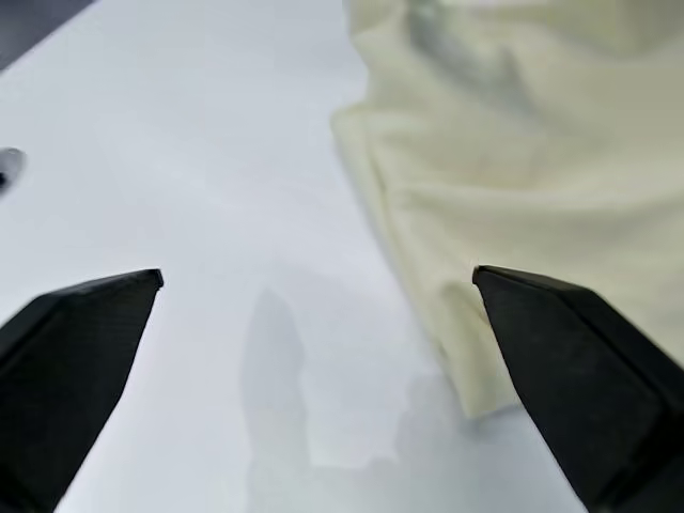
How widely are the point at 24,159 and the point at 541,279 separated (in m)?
0.393

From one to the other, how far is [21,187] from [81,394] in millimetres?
296

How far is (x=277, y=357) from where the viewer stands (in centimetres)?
16.2

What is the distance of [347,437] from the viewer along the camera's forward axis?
5.55 inches

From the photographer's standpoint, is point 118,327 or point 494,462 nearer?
point 118,327

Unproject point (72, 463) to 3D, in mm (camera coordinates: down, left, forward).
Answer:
(38, 54, 64)

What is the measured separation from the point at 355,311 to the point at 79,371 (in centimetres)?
11.8

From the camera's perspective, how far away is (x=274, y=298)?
17.7 centimetres

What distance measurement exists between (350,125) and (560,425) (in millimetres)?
213

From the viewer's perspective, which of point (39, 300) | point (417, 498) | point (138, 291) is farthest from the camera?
point (417, 498)

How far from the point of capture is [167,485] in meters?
0.141

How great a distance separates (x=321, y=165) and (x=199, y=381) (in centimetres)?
14.9

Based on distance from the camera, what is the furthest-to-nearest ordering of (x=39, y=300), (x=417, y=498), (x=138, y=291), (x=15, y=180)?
1. (x=15, y=180)
2. (x=417, y=498)
3. (x=138, y=291)
4. (x=39, y=300)

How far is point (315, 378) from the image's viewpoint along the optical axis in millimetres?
155

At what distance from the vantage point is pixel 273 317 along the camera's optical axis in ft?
0.565

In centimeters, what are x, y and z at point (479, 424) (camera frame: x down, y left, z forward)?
(6.4, -5.8, 13.7)

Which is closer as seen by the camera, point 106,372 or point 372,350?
point 106,372

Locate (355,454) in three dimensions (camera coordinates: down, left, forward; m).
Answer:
(0.077, -0.005, 0.137)

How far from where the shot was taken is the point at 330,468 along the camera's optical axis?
136 mm

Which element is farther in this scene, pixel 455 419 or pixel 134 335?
pixel 455 419

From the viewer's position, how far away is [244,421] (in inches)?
5.90

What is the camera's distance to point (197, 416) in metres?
0.154

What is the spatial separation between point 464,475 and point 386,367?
0.051m
